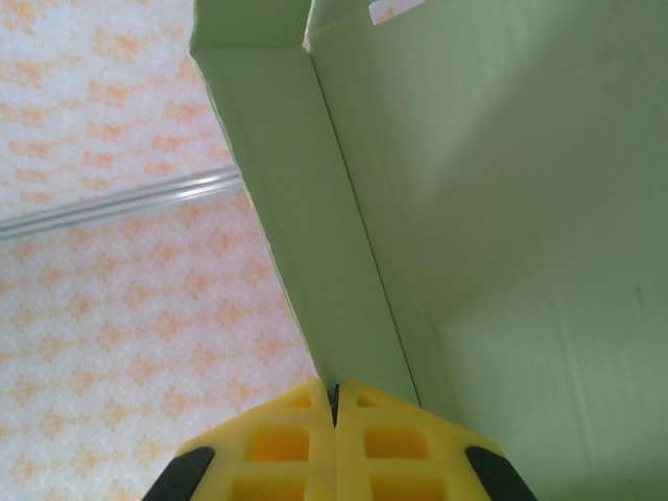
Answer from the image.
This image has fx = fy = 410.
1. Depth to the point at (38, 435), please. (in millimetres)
768 millimetres
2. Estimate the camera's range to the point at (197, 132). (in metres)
0.650 metres
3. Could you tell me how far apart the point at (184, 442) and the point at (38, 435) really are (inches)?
11.7 inches
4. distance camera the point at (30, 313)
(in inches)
32.2 inches
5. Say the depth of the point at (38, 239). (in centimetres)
84.7 centimetres
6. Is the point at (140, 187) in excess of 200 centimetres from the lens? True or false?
false
